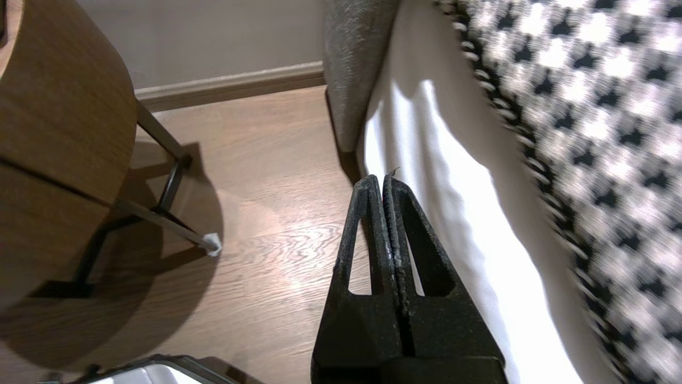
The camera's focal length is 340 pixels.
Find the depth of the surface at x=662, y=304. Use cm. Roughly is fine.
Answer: I'd estimate 14 cm.
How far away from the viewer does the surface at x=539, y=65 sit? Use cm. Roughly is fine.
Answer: Roughly 17 cm.
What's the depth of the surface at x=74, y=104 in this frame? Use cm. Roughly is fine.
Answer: I'd say 29 cm.
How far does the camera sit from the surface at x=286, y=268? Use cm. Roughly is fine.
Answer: Estimated at 83 cm.
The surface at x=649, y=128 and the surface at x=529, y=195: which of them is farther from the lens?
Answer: The more distant is the surface at x=529, y=195.
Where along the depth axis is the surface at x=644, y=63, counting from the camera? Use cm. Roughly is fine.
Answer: Depth: 14 cm.
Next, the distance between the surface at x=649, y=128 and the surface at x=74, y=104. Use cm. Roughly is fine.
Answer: Estimated: 40 cm.
